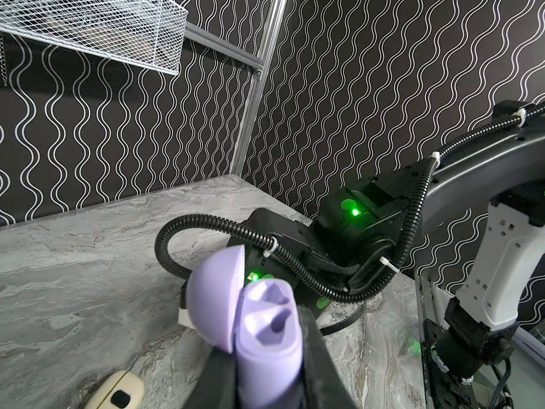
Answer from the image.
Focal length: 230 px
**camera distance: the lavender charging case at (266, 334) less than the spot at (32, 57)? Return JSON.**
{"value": true}

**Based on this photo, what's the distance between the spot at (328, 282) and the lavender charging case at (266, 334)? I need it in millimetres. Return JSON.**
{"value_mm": 165}

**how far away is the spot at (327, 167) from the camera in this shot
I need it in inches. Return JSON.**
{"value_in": 31.5}

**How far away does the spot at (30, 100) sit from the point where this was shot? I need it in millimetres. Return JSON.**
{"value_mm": 386}

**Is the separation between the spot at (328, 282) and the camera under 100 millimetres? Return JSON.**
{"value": false}

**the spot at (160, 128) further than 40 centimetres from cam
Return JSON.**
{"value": true}

